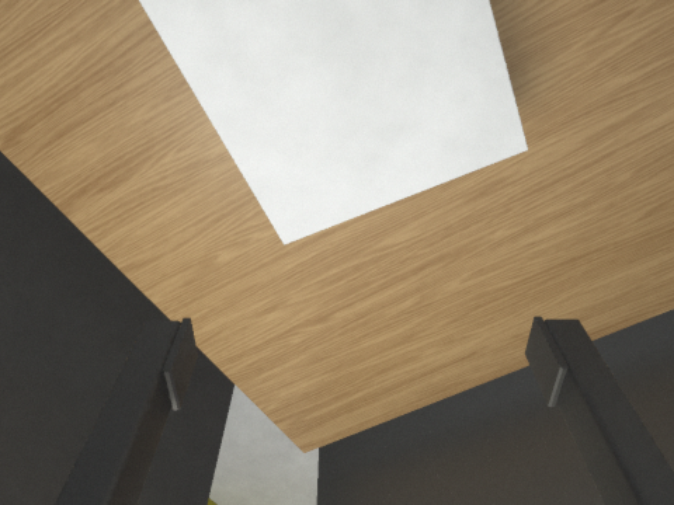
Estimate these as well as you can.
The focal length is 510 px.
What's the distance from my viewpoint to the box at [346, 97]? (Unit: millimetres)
384 mm

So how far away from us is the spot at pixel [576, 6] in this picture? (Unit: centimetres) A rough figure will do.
42 cm

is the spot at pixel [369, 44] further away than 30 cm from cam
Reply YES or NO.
YES

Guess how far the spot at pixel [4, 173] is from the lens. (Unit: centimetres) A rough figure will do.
73 cm

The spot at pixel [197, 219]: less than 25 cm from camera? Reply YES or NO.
NO

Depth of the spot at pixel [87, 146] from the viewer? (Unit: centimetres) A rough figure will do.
49 cm

